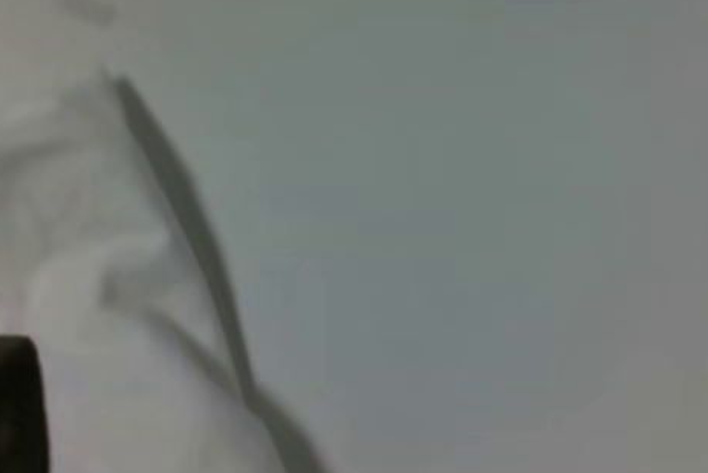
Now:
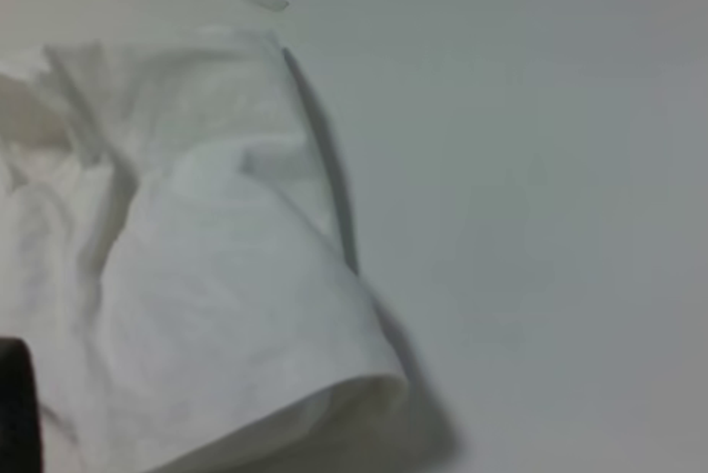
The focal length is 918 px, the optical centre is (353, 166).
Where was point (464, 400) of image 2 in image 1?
out of view
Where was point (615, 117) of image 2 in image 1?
[507, 143]
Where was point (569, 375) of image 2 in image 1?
out of view
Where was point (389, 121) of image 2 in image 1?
[261, 184]
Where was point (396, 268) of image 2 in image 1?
[294, 392]
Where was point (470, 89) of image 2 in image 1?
[346, 123]
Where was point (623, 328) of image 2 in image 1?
[532, 435]
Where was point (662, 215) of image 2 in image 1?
[563, 276]
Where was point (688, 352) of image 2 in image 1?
[597, 456]
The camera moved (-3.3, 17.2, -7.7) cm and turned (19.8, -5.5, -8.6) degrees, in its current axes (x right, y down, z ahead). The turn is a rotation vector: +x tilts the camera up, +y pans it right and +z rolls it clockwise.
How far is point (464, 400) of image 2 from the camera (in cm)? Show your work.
Match in image 1: out of view, so can't triangulate
Estimated depth ≈ 36.6 cm
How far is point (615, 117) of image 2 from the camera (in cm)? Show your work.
Match in image 1: (507, 143)
Lens distortion: small
Without the rotation = (507, 143) rotated by (-19.8, 5.5, 8.6) degrees = (588, 506)
Shift in y = 506 - 117 = 389 px
Pixels from centre = 506 - 166 = 340 px
Depth = (focal length · move down - pixels from centre · move ahead) / shift = (918 · 17.2 - 340 · (-7.7)) / 389 = (15789.6 - (-2618)) / 389 = 18407.6 / 389 = 47.3 cm
